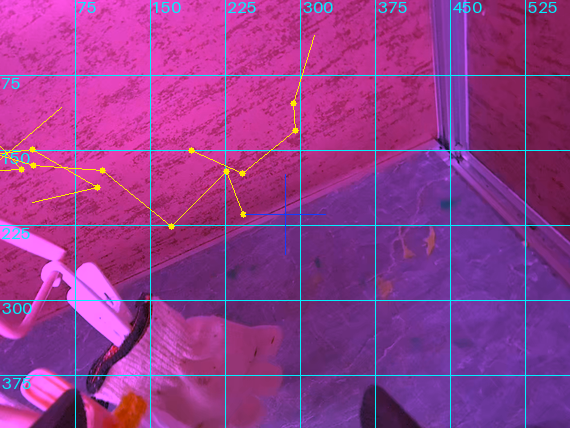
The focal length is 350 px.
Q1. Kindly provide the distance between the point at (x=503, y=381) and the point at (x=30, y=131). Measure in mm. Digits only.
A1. 679

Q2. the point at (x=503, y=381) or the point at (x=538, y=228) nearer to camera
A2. point at (x=503, y=381)

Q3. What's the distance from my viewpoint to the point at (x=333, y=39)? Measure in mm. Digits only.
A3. 526

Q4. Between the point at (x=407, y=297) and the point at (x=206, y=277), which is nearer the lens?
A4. point at (x=407, y=297)

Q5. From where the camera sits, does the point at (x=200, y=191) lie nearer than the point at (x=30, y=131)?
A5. nope

